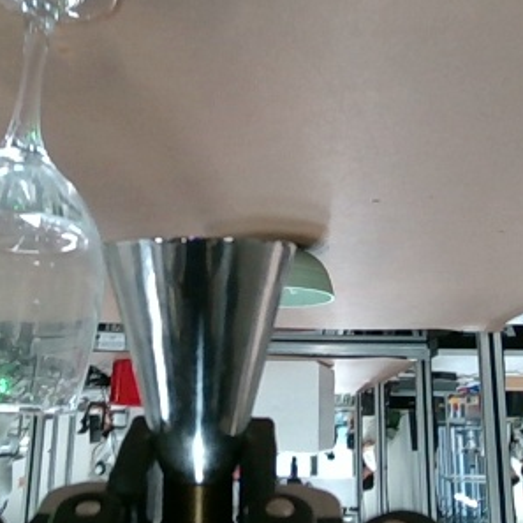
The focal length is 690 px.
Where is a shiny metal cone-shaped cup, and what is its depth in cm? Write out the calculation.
Position in the image: (199, 298)
Endpoints: (200, 238), (200, 483)
Size in pixels = 483 - 238 = 245 px
True size ≈ 4.7 cm
Depth = focal length × true size / size in pixels = 690 × 4.7 / 245 = 13.2 cm
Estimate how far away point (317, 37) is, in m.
0.365
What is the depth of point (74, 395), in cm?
27.6
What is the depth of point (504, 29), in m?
0.351
